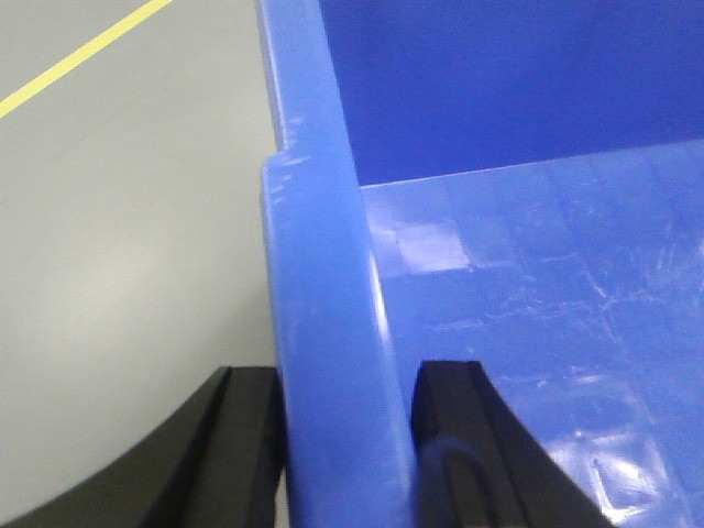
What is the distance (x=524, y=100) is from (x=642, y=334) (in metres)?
0.14

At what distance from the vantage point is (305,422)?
9.2 cm

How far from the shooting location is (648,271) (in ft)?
0.99

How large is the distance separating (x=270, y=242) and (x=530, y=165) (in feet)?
0.81

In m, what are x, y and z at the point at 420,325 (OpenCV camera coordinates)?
(0.044, 0.045, 0.288)

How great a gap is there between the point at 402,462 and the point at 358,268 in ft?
0.11

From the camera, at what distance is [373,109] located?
0.26m

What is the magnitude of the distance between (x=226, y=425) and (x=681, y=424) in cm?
26.3

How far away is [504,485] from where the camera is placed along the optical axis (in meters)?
0.07

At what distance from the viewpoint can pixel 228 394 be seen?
99mm

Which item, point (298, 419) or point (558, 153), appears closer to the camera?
point (298, 419)

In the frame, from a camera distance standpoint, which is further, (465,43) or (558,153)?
(558,153)

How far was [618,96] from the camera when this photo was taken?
286 millimetres

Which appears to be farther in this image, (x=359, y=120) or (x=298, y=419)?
(x=359, y=120)

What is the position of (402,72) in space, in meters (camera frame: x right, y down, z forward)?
(0.028, -0.072, 0.237)

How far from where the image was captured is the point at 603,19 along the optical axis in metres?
0.24

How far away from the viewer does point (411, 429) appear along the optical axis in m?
0.09
